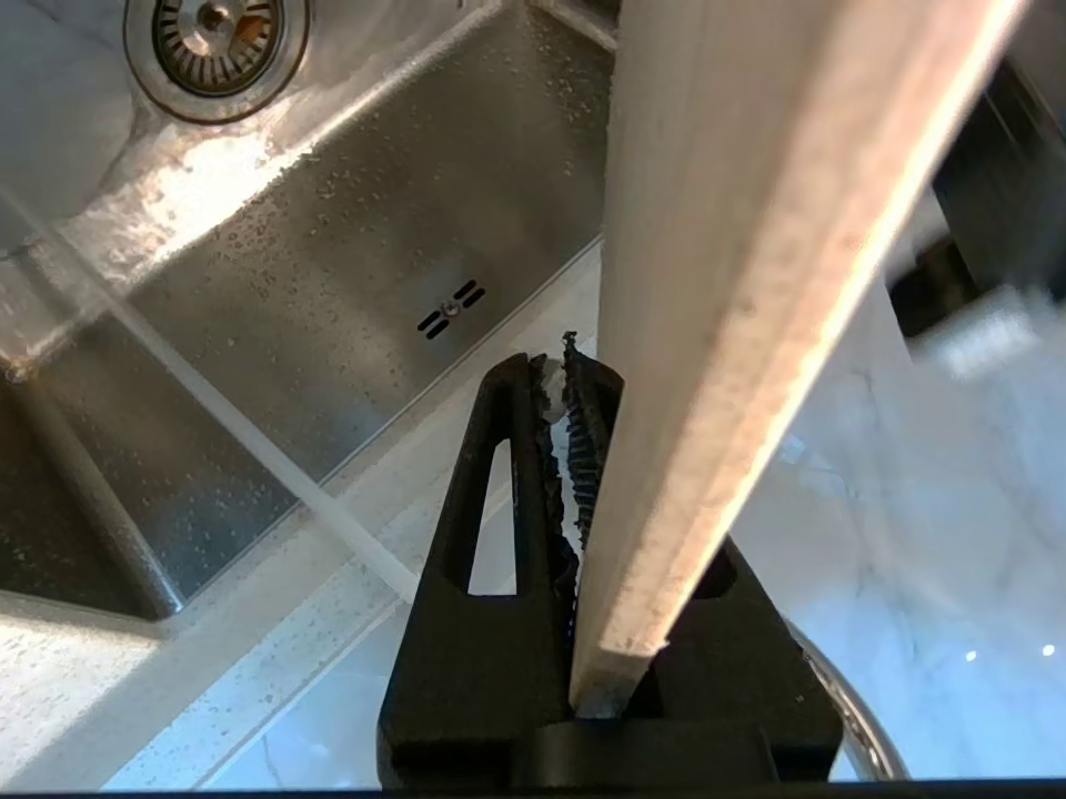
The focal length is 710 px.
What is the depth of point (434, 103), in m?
0.522
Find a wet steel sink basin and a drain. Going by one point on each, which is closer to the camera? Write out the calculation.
Wet steel sink basin: pixel (323, 234), depth ≈ 49.4 cm
Drain: pixel (214, 48), depth ≈ 42.0 cm
Depths: 42.0 < 49.4
Closer: drain
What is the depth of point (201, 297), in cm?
48.2
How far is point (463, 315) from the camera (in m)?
0.472
